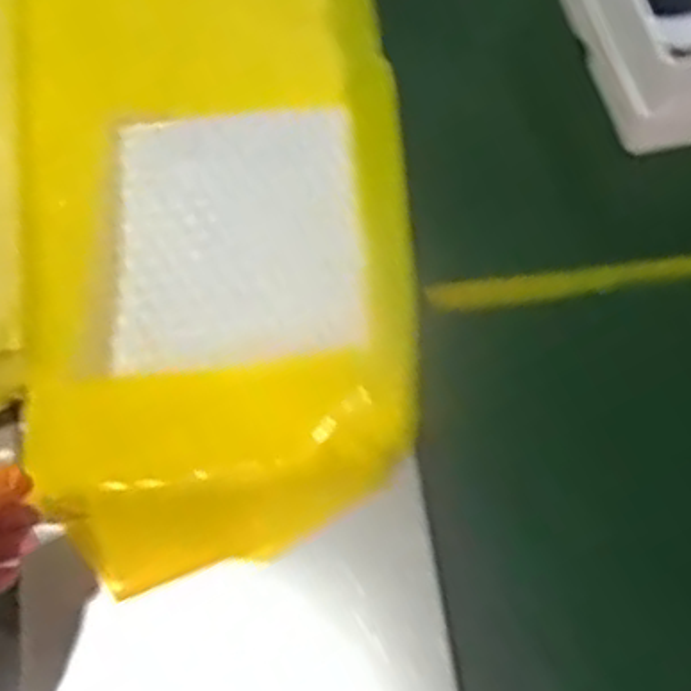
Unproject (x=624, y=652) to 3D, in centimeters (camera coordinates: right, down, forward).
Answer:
(22.1, 24.3, 81.6)

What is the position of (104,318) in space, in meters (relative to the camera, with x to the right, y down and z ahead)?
(-0.170, -0.019, 0.752)

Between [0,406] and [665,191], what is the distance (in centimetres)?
56.2

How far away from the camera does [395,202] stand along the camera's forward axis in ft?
2.60

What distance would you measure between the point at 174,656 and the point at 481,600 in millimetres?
263

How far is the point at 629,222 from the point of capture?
0.89 m

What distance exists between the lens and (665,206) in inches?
34.72

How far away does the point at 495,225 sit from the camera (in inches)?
36.06

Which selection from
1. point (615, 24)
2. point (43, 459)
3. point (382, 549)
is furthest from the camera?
point (615, 24)

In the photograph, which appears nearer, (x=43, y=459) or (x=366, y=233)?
(x=43, y=459)

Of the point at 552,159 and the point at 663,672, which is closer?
the point at 663,672

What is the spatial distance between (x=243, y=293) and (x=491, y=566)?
30.8 centimetres

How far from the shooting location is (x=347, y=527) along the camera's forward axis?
735 mm

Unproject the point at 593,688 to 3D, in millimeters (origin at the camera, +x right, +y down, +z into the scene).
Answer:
(195, 268, 807)

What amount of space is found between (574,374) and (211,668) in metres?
0.38

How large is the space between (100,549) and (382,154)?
0.36 m

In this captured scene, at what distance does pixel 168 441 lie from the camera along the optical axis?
2.186 feet

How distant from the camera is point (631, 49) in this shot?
833mm

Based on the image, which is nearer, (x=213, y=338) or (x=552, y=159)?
(x=213, y=338)

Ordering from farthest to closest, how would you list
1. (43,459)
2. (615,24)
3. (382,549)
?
(615,24) → (382,549) → (43,459)

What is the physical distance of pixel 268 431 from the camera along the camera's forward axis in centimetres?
67.4

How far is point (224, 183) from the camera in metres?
0.81
